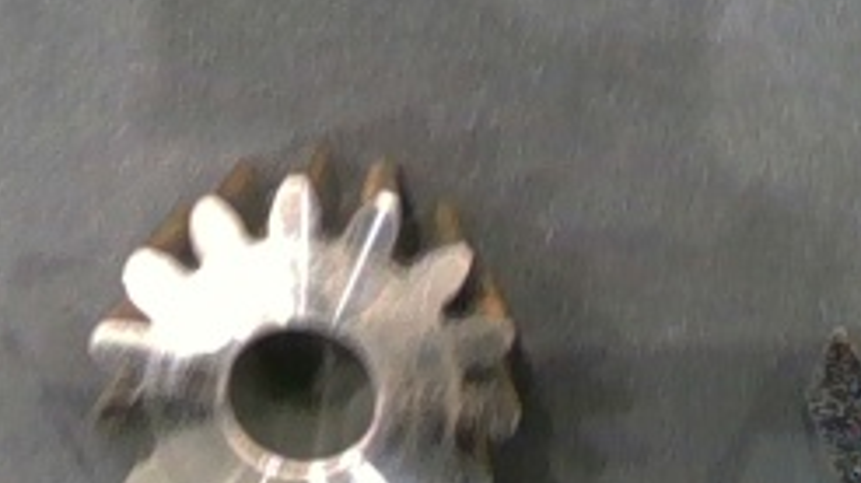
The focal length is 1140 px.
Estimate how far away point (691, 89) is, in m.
0.12
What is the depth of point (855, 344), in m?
0.12
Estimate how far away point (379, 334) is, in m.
0.11
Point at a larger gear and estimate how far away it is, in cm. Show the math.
Location: (295, 306)
Endpoints: (147, 420), (513, 340)
Apparent size = √((513 - 147)² + (420 - 340)²) = 375 px
Real size ≈ 3.6 cm
Distance from the camera = focal length × real size / apparent size = 1140 × 3.6 / 375 = 10.9 cm
